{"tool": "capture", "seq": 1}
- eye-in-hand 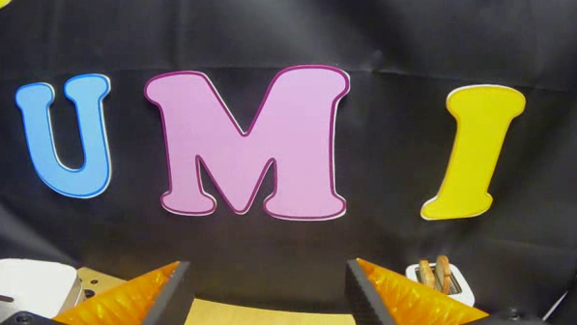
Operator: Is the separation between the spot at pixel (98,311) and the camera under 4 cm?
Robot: no
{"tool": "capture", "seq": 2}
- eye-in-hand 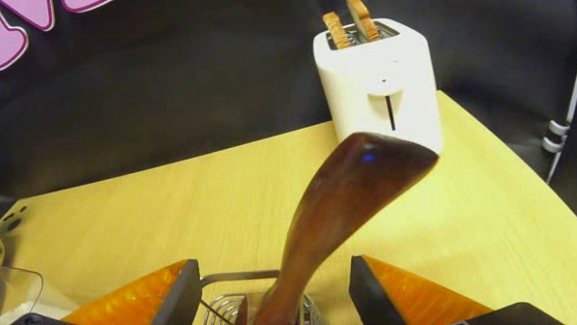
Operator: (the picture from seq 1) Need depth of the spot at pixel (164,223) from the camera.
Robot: Roughly 61.5 cm from the viewpoint.
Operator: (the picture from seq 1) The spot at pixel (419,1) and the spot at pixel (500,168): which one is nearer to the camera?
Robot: The spot at pixel (419,1), I think.
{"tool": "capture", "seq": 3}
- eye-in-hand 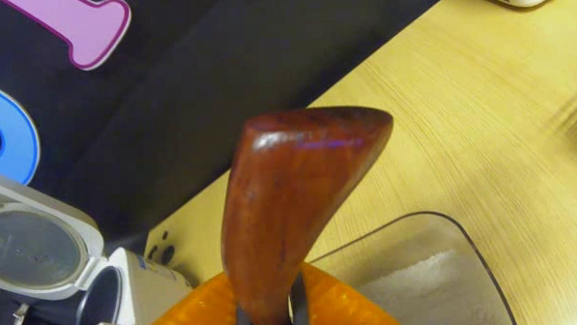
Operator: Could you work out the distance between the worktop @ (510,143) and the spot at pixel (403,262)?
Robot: Around 17.4 cm, point to point.
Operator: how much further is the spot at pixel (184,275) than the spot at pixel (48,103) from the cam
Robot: It's 17.6 cm farther away.
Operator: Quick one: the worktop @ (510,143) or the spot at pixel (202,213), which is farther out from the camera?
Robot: The spot at pixel (202,213), it's more distant.
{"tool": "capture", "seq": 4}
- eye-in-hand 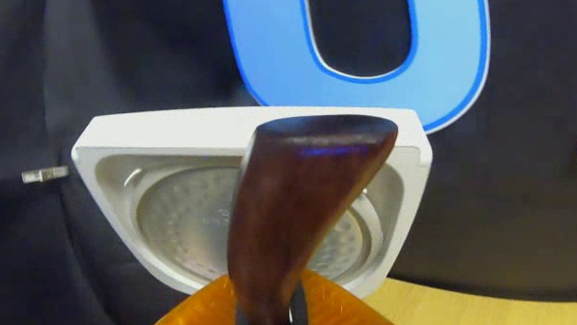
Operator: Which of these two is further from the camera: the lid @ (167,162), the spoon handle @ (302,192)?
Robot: The lid is deeper.
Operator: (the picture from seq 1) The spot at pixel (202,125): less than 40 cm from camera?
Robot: no
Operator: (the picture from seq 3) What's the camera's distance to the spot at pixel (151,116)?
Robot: About 44.7 cm.
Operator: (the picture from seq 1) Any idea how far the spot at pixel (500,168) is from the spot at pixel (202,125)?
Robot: Just about 57.7 cm.
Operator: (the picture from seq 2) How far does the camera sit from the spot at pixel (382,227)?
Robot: Roughly 29.5 cm.
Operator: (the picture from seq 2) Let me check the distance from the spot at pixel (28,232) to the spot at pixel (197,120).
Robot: Best guess: 49.1 cm.
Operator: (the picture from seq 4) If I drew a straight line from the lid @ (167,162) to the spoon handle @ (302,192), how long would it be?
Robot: Close to 10.8 cm.
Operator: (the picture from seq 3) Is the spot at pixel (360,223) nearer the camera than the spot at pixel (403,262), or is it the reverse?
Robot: The spot at pixel (403,262).
